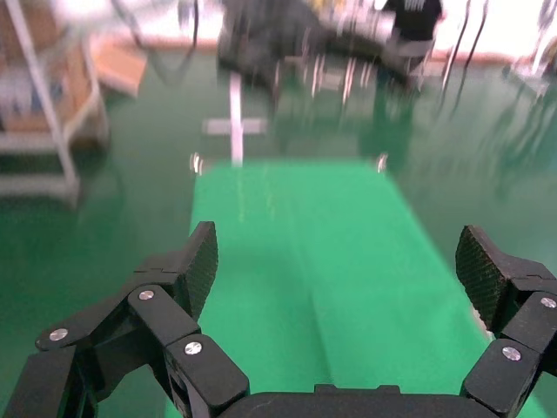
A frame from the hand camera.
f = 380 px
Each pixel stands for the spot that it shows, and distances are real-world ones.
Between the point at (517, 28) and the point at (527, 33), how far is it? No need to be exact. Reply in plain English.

Somewhere around 15 cm.

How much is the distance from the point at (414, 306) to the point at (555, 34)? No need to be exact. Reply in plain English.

About 493 cm.

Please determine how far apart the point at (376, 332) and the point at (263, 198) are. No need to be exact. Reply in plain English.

About 51 cm apart.

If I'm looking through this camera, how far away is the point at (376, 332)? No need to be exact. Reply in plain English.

Approximately 70 cm.

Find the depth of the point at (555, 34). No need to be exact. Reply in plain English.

Roughly 405 cm.

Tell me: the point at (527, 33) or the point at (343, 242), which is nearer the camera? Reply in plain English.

That's the point at (343, 242).

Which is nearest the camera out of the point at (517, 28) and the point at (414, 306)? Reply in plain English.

The point at (414, 306).

